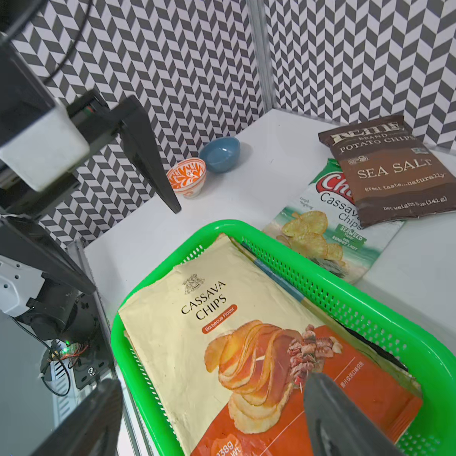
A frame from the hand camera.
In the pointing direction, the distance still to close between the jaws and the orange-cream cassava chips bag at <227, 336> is sixteen centimetres.
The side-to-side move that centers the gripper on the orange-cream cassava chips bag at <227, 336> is four centimetres to the right.
